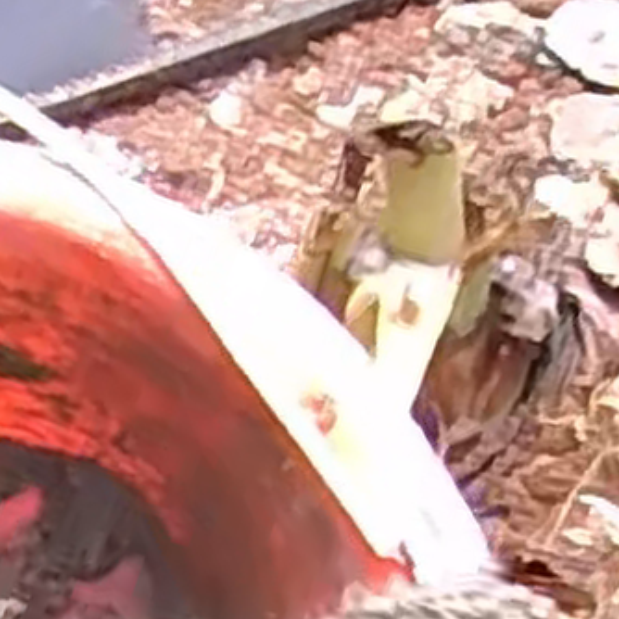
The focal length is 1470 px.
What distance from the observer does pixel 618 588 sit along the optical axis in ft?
1.437

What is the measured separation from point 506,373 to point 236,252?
13.1cm

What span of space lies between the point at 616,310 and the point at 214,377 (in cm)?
15.1

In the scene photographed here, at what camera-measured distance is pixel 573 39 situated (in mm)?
846

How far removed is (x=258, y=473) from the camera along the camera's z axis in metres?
0.406

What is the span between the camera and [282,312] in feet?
1.172

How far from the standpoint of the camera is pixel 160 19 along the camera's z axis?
88.0cm

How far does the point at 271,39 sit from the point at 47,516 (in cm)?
38.8

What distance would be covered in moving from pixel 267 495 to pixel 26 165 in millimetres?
121

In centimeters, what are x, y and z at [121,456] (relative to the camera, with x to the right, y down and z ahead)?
(-6.2, 4.8, 48.5)

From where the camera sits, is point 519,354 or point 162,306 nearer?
point 162,306

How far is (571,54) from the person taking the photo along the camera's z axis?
33.07 inches

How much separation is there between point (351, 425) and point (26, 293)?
0.100 m

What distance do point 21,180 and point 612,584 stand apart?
0.210 metres

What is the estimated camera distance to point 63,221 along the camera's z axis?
0.352 metres

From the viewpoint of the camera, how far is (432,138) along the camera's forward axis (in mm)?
383

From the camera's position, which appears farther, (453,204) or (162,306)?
(453,204)

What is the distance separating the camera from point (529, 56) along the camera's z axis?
84.2 centimetres

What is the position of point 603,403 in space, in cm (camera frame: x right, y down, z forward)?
(8.9, 2.8, 45.8)

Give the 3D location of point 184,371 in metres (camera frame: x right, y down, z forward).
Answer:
(-0.033, 0.016, 0.386)
